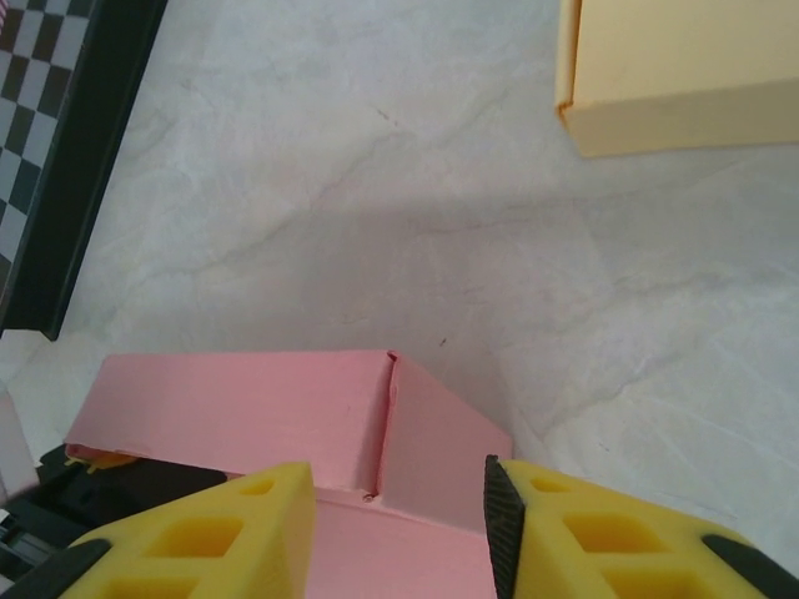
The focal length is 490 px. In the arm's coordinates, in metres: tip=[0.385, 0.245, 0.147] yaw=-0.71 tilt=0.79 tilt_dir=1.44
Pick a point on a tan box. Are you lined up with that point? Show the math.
Tan box: pixel (658, 74)
Where the gripper would land if it went straight down: (553, 431)
Gap right in the picture ~ 0.052 m
Gap up in the picture ~ 0.121 m
Picture right, in the arm's axes = (cos(yaw), sin(yaw)) = (cos(-0.71), sin(-0.71)) = (0.758, -0.652)
Picture up, in the arm's axes = (-sin(yaw), cos(yaw)) = (0.652, 0.758)
Move = gap right * picture right + gap up * picture up = 0.052 * (0.758, -0.652) + 0.121 * (0.652, 0.758) = (0.118, 0.058) m
Goal = tip + move = (0.385, 0.245) + (0.118, 0.058) = (0.503, 0.303) m
Distance to move = sqrt(0.118**2 + 0.058**2) = 0.131 m
Lined up (within 0.02 m)? 0.131 >= 0.02, so no
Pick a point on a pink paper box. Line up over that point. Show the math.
Pink paper box: pixel (395, 448)
Where the gripper would land if it went straight down: (553, 431)
Gap right in the picture ~ -0.021 m
Gap up in the picture ~ 0.003 m
Picture right, in the arm's axes = (cos(yaw), sin(yaw)) = (cos(-0.71), sin(-0.71)) = (0.758, -0.652)
Picture up, in the arm's axes = (-sin(yaw), cos(yaw)) = (0.652, 0.758)
Move = gap right * picture right + gap up * picture up = -0.021 * (0.758, -0.652) + 0.003 * (0.652, 0.758) = (-0.014, 0.016) m
Goal = tip + move = (0.385, 0.245) + (-0.014, 0.016) = (0.371, 0.261) m
Distance to move = sqrt((-0.014)**2 + 0.016**2) = 0.021 m
Lined up already (within 0.02 m)? 0.021 >= 0.02, so no
